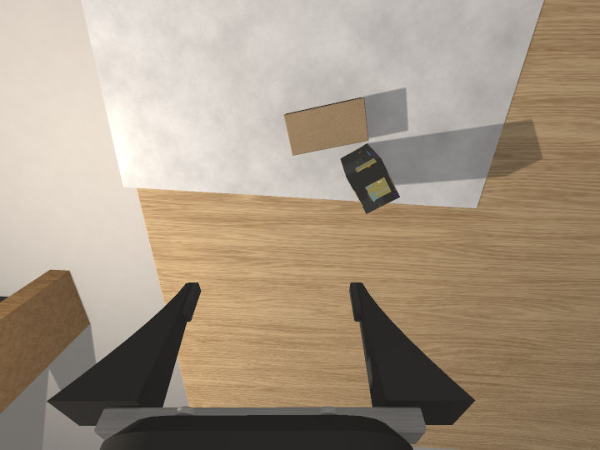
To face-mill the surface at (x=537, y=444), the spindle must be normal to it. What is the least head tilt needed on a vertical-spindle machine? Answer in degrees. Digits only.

0

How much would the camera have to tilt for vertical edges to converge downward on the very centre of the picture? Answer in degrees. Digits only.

25

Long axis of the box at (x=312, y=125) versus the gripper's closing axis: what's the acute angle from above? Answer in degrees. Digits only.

12

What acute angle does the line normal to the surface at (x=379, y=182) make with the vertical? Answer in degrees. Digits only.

0

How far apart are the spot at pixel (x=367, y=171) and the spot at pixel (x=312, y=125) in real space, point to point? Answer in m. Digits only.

0.094

